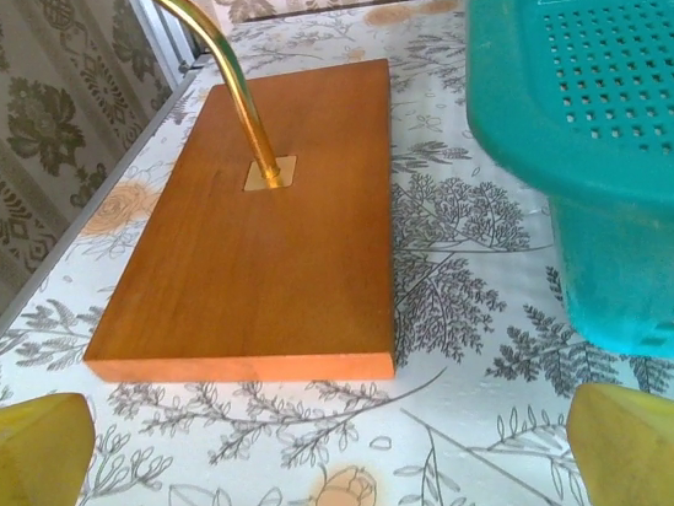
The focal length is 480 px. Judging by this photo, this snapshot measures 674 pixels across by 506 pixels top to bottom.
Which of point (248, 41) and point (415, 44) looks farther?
point (248, 41)

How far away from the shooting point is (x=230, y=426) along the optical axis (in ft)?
0.566

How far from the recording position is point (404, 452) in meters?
0.156

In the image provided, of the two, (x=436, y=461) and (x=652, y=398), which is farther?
(x=436, y=461)

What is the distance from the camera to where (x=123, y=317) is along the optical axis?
7.63 inches

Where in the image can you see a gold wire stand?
(235, 79)

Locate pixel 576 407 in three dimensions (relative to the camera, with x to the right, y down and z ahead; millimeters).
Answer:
(46, 30, 95)

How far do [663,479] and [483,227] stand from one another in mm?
148

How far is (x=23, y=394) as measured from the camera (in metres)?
0.199

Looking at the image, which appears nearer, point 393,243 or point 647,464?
point 647,464

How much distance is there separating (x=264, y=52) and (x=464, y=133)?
203 mm

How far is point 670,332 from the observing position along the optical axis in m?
0.137

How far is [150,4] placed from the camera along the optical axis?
1.393 ft

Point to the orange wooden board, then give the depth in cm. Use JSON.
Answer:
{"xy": [260, 249], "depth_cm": 20.5}

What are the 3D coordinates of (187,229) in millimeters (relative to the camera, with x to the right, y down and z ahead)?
(-71, -11, 224)

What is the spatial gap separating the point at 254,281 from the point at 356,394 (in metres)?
0.060

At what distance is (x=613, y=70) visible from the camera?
0.266 metres

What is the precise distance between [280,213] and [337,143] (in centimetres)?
5.5

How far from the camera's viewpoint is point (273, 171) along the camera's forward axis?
0.235m
